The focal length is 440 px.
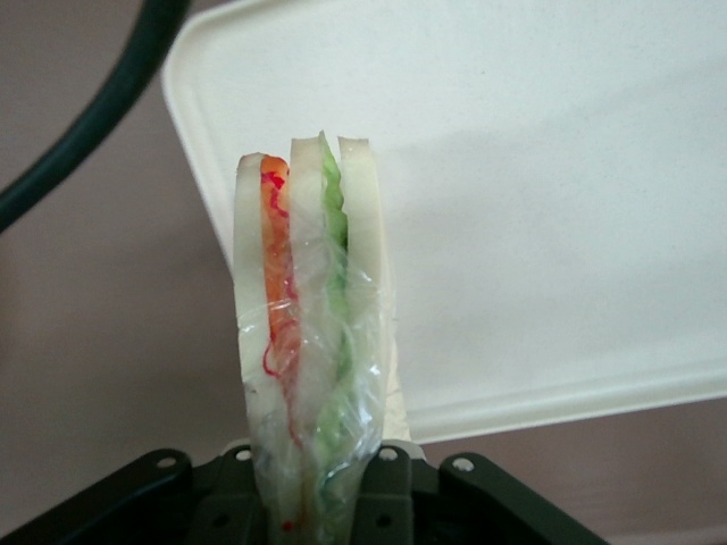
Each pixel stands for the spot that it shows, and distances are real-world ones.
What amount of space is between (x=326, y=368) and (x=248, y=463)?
0.032m

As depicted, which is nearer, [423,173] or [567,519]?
[567,519]

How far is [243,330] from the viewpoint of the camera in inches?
4.83

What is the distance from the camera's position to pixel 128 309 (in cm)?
28.4

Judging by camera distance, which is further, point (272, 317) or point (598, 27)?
point (598, 27)

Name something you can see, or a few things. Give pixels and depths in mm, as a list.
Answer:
- sandwich (306, 341): 119 mm
- tray (546, 203): 238 mm

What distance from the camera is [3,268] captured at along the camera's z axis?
28.1cm

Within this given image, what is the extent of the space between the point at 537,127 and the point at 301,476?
20.1 centimetres

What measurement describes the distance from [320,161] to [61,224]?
213mm

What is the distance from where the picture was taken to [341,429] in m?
0.109

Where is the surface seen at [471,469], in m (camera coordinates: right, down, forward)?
(0.026, 0.047, 0.108)

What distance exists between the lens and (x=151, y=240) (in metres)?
0.266

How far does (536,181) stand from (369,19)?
118mm

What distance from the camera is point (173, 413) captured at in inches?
12.25

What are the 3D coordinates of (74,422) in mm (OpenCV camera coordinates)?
(-215, 106, 322)

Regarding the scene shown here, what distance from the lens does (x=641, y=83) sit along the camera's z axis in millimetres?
214

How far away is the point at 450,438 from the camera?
29.3 centimetres

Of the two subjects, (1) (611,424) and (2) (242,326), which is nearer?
(2) (242,326)
